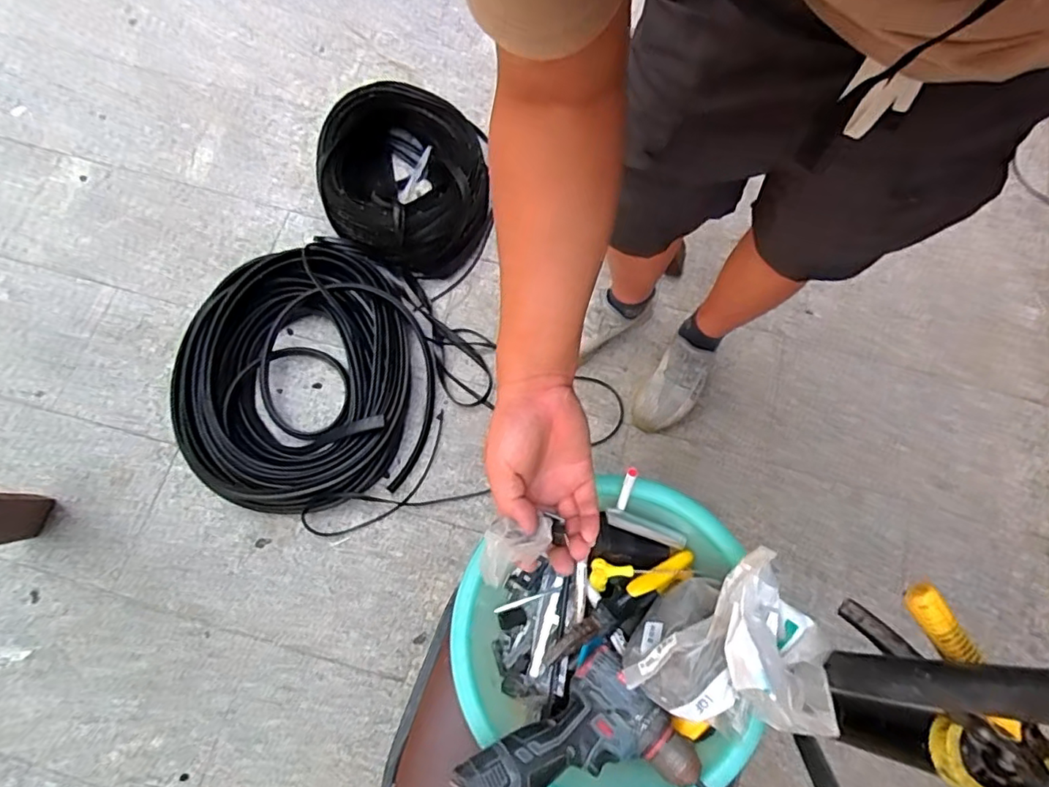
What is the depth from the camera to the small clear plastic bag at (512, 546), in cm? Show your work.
Edges: (484, 546), (551, 546)
Physical span parallel to the image plane ≈ 5.8 cm
Apparent span = 551 − 484 = 67 px
Focal length ≈ 570 px
Depth = focal length × physical span / apparent span = 570 × 5.8 / 67 = 49.3 cm
